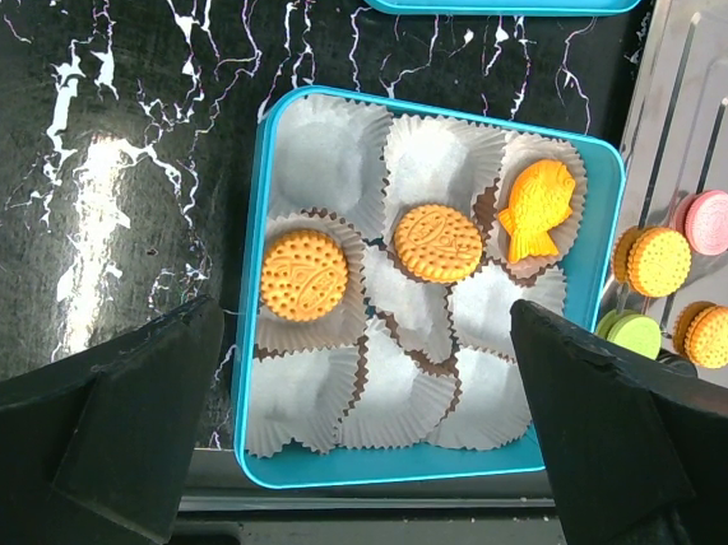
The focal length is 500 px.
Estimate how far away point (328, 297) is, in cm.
26.4
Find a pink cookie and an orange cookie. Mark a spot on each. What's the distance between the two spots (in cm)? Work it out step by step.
Pink cookie: at (712, 220), depth ≈ 34.5 cm
Orange cookie: at (304, 278), depth ≈ 25.9 cm
Difference in the image plane ≈ 27.5 cm
Depth difference = 34.5 - 25.9 = 8.6 cm
Straight-line distance = √(difference in the image plane² + depth difference²) = √(27.5² + 8.6²) = 28.8 cm
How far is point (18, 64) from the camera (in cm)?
21.9
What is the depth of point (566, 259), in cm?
29.2
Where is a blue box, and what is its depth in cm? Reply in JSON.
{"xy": [295, 469], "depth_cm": 24.5}
